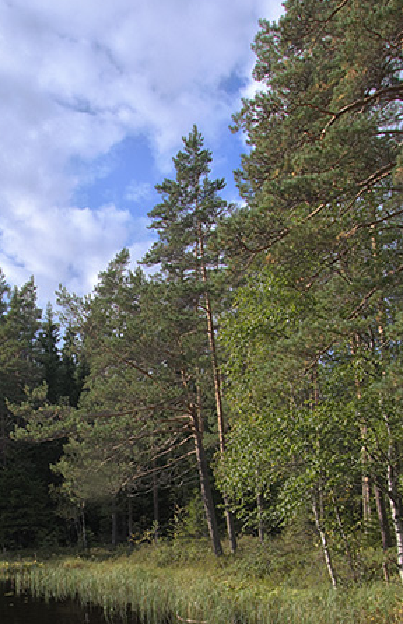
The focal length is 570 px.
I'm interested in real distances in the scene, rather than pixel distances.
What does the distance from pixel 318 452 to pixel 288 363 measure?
5.81 feet

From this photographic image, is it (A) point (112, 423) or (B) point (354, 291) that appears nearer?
(B) point (354, 291)

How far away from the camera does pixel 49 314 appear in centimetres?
4717

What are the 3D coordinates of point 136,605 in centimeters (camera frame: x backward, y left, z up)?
(-1339, 160, -720)

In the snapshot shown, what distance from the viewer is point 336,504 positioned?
11.3 meters

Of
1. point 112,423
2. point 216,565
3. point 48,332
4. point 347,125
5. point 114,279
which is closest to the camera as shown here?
point 347,125

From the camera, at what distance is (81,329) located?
82.8 feet

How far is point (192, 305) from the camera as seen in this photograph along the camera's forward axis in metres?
20.5

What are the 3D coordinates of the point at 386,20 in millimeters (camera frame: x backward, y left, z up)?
(-9434, -2882, 4465)

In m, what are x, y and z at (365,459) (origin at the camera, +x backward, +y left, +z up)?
(-10.25, -3.02, -2.73)

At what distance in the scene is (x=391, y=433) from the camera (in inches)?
394

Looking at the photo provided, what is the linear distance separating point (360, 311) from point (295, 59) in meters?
6.26

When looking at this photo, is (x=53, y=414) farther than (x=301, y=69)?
Yes

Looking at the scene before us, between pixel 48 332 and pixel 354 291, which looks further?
pixel 48 332

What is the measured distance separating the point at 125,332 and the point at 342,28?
1213 cm

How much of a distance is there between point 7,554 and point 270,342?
27015 millimetres

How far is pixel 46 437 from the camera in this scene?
75.0ft

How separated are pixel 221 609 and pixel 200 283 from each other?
1104 cm

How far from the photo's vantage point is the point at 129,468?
2239 cm

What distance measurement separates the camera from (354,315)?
10185mm

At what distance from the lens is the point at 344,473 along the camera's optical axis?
403 inches

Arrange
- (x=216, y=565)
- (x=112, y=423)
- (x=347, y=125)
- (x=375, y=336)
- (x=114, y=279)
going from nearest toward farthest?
(x=347, y=125) → (x=375, y=336) → (x=216, y=565) → (x=112, y=423) → (x=114, y=279)

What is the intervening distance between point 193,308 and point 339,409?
35.0 ft
